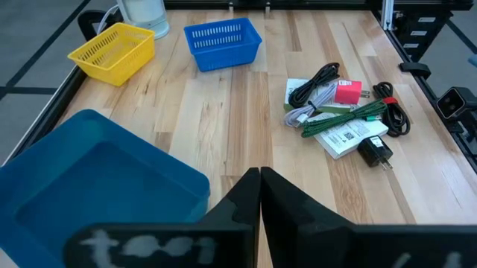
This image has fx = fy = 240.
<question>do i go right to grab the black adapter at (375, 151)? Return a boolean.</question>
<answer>True</answer>
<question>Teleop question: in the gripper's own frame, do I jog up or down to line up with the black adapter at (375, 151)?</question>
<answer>You'd move down.</answer>
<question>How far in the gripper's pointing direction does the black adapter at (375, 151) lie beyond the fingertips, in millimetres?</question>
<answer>Looks like 243 mm.</answer>
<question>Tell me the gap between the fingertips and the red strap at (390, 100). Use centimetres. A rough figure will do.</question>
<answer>Approximately 43 cm.</answer>
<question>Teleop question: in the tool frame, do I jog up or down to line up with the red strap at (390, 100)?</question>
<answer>You'd move down.</answer>
